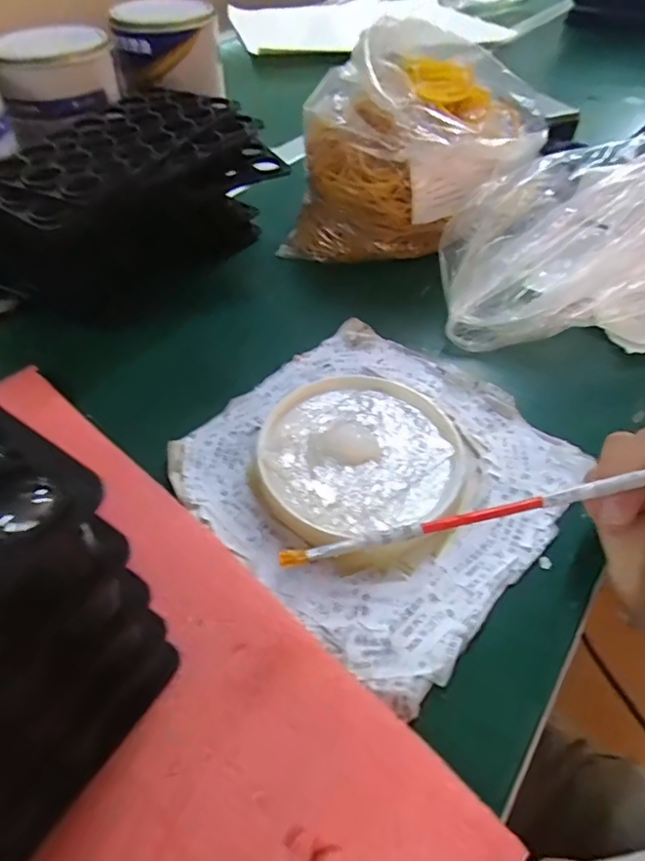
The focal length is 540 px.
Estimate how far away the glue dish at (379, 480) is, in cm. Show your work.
Endpoints: (251, 476), (480, 476)
Actual size: about 13.8 cm
Size in the image = 480 - 251 = 229 px
Depth = focal length * actual size / size in the image = 540 * 13.8 / 229 = 32.5 cm
